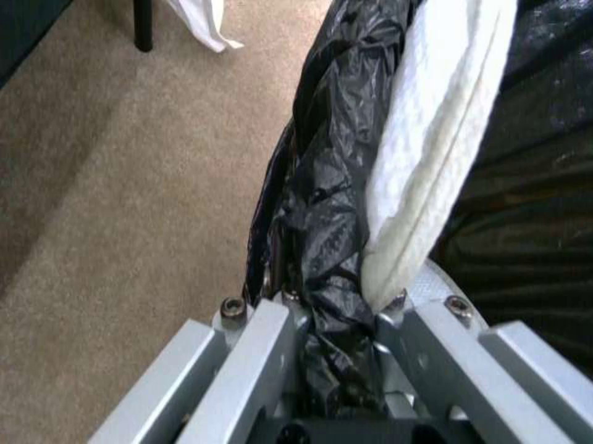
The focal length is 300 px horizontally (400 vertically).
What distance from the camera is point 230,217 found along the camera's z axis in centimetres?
45.9

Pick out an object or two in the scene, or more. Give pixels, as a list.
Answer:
- black liner (330, 203)

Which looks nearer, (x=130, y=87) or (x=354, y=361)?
(x=354, y=361)

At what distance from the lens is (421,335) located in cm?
8.6

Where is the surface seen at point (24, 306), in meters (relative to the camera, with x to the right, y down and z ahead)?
(-0.298, 0.071, 0.328)

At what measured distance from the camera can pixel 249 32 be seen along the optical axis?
23.11 inches

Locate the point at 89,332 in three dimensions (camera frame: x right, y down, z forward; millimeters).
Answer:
(-239, 97, 345)

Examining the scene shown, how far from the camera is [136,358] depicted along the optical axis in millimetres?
357

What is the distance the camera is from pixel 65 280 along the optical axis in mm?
350

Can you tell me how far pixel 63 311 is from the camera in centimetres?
34.1

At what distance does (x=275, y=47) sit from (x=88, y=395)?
524mm

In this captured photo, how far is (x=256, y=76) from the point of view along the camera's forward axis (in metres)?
0.562

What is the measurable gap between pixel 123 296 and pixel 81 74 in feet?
0.825

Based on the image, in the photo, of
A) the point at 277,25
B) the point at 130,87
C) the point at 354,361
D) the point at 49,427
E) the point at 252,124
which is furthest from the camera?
the point at 277,25

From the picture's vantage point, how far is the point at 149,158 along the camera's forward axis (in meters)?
0.434

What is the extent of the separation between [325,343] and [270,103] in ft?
1.649

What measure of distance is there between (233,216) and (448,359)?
1.345 ft

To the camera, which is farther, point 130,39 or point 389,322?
point 130,39
